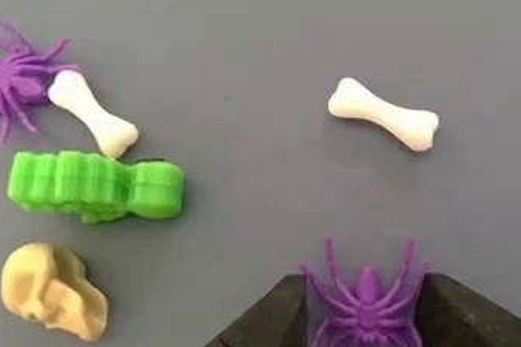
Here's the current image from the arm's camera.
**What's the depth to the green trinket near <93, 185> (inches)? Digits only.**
3.9

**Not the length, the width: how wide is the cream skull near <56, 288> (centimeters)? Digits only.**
2.1

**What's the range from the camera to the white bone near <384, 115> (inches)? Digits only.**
4.2

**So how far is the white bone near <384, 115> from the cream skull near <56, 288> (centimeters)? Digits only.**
7.5

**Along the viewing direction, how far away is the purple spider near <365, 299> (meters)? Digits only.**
0.103

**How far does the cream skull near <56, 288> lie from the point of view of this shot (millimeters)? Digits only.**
98

